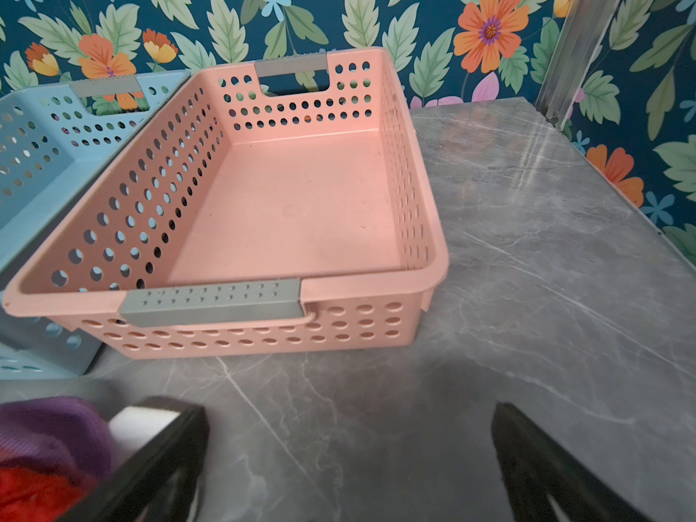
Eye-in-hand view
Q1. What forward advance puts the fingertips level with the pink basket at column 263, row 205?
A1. 21.9 cm

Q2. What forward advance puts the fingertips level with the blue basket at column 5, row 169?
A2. 24.8 cm

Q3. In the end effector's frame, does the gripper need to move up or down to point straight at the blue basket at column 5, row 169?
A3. up

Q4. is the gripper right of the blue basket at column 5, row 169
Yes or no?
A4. yes

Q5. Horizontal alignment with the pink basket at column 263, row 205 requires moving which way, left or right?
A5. left

